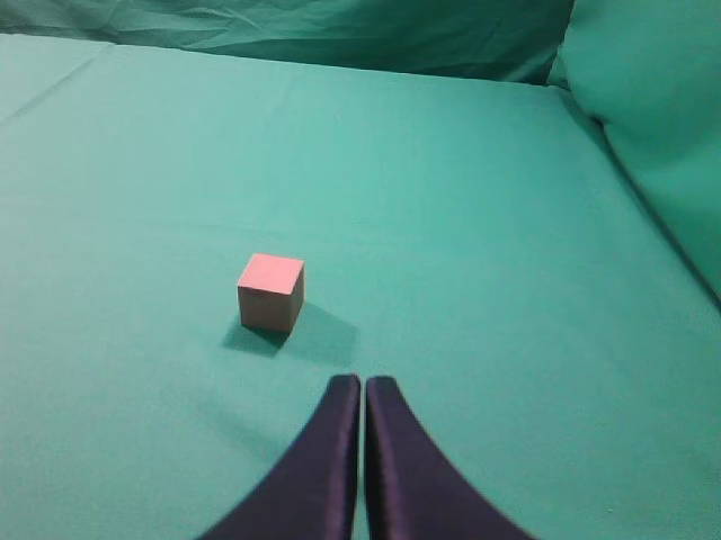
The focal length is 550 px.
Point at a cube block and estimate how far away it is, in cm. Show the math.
Pixel: (272, 284)
Edges: (265, 329), (275, 257)
Apparent size = sqrt((275 - 265)^2 + (329 - 257)^2) = 73 px
Actual size: about 4.2 cm
Depth = focal length * actual size / apparent size = 550 * 4.2 / 73 = 31.6 cm
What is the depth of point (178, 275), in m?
0.352
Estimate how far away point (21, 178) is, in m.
0.431
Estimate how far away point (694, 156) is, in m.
0.384
